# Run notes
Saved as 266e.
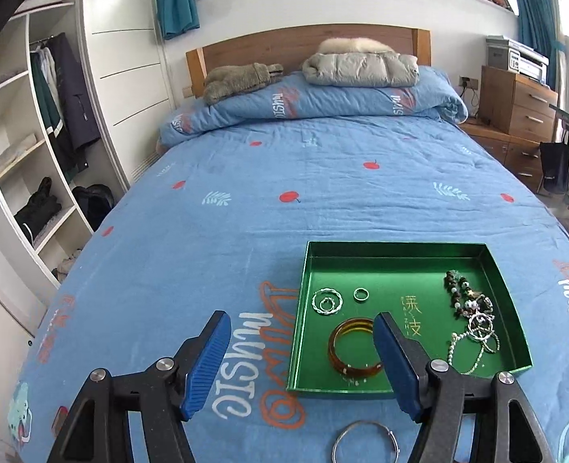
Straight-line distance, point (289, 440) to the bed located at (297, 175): 564 mm.
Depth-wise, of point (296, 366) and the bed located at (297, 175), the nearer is point (296, 366).
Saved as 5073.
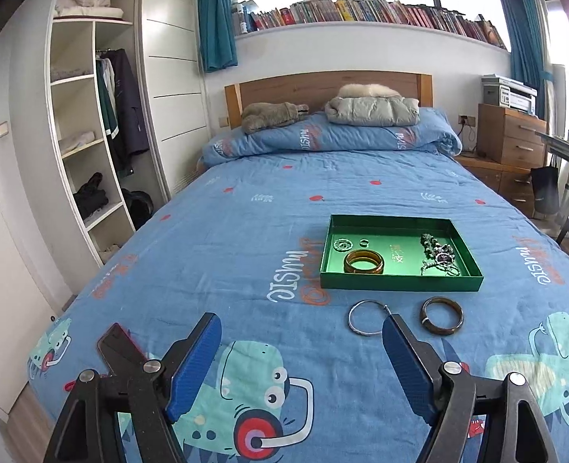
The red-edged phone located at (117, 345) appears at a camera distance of 360 mm.
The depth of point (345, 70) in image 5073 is 1497 mm.
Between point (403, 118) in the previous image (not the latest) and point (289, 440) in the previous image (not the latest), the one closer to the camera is point (289, 440) in the previous image (not the latest).
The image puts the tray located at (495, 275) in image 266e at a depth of 270 mm.
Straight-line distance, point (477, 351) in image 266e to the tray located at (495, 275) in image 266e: 127 mm.
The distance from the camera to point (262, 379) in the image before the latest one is 252 mm.
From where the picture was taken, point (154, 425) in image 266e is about 45 mm away.
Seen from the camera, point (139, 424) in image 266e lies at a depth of 211 mm.
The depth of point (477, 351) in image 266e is 216 mm.
